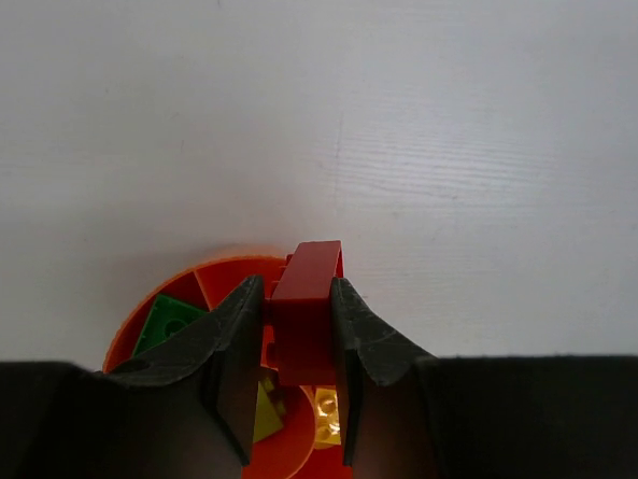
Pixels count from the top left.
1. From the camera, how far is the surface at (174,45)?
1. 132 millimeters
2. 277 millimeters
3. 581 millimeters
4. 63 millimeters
2
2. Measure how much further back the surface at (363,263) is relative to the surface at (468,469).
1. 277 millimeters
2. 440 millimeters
1
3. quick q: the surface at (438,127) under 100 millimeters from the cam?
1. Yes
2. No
2
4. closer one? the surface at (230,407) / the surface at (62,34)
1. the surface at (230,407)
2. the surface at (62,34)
1
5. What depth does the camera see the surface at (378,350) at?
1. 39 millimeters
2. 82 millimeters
2
